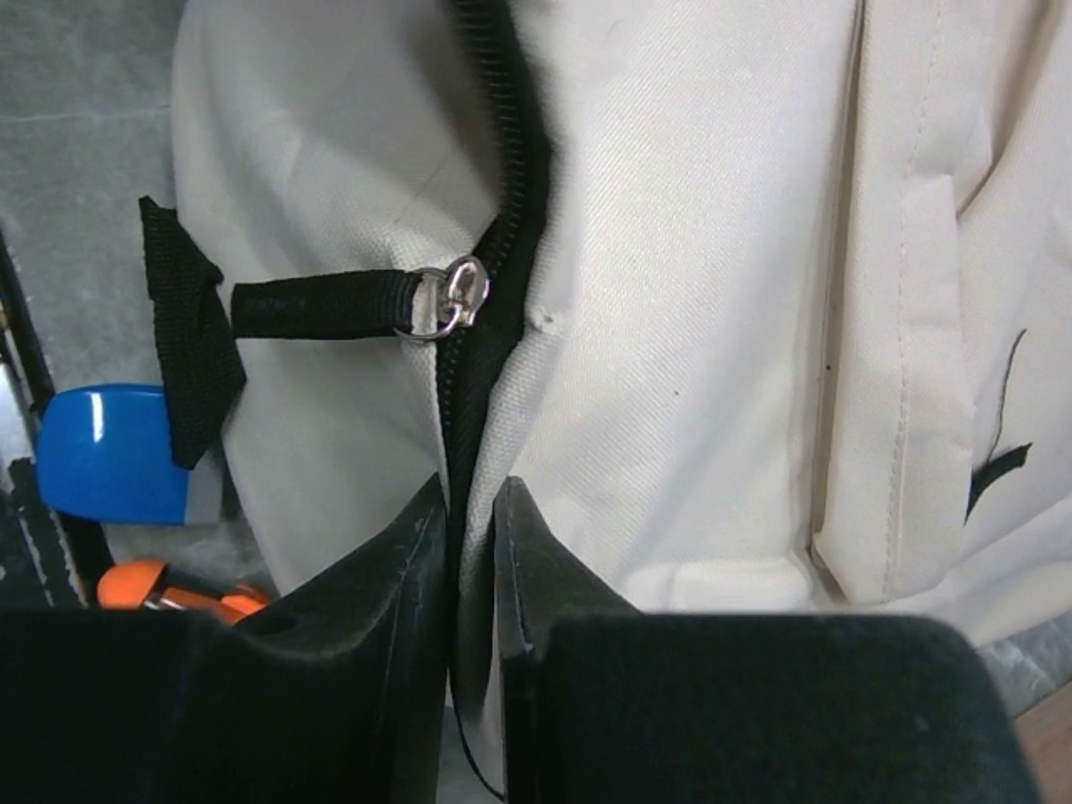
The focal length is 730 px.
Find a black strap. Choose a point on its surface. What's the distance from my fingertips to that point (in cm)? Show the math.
Where the fingertips would meet: pixel (475, 490), depth ~ 14.9 cm
Black strap: pixel (340, 305), depth ~ 13.4 cm
Ahead = object depth - fingertip depth = 13.4 - 14.9 = -1.5 cm
Right of the fingertips ~ -2.4 cm
Down from the fingertips ~ -3.6 cm
Distance = sqrt(ahead**2 + right**2 + down**2) = sqrt((-1.5)**2 + (-2.4)**2 + (-3.6)**2) = 4.6 cm
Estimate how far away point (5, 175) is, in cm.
22.2
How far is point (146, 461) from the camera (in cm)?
22.0
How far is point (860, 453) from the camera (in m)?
0.21
